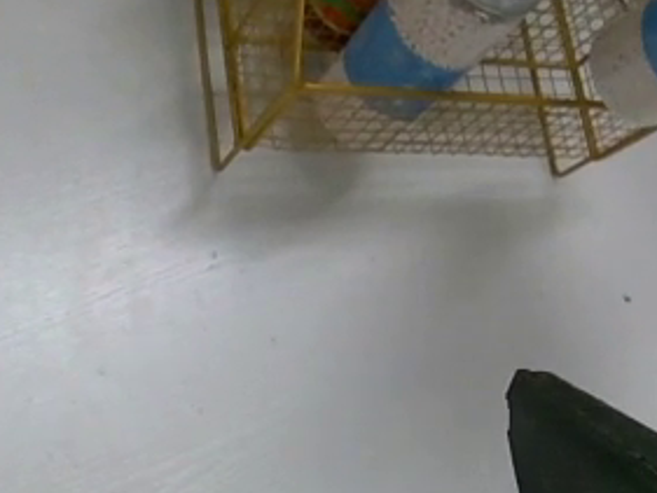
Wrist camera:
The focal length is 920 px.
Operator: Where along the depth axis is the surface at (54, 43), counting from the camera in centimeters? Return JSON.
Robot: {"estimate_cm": 52.4}
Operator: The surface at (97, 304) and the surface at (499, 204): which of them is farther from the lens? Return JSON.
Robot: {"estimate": "surface at (499, 204)"}
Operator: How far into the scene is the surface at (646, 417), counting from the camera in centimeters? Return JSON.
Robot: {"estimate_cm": 62.1}
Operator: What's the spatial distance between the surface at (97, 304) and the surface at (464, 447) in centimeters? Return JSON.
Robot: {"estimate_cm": 23.6}
